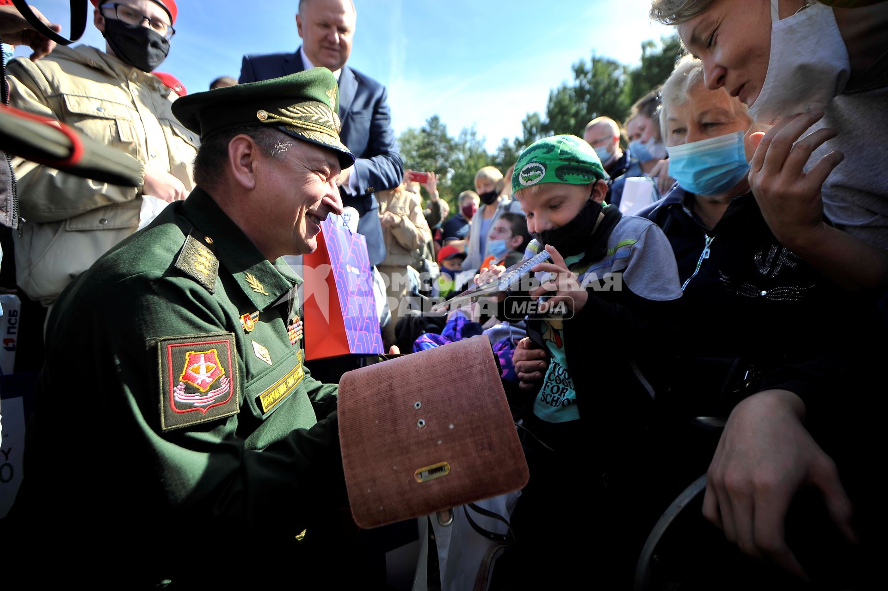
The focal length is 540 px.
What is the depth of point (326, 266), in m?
1.095
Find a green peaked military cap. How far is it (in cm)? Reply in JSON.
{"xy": [272, 108], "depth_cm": 80.6}
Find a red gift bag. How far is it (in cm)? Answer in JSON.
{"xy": [340, 297], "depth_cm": 108.5}
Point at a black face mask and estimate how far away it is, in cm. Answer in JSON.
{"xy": [572, 231], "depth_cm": 94.3}
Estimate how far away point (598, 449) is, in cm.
89.6
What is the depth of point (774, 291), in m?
0.736
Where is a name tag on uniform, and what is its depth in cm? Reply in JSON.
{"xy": [282, 387], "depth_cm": 75.4}
